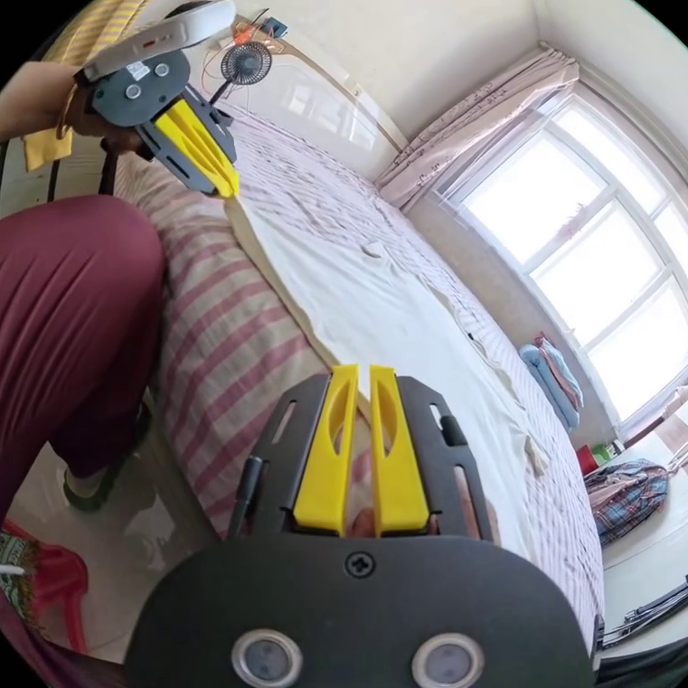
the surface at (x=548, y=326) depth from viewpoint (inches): 73.0
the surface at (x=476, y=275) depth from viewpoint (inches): 84.7
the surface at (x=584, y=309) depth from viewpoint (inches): 70.5
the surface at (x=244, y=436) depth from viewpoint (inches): 8.3
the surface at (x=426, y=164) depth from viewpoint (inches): 78.8
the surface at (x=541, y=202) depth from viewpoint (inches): 72.9
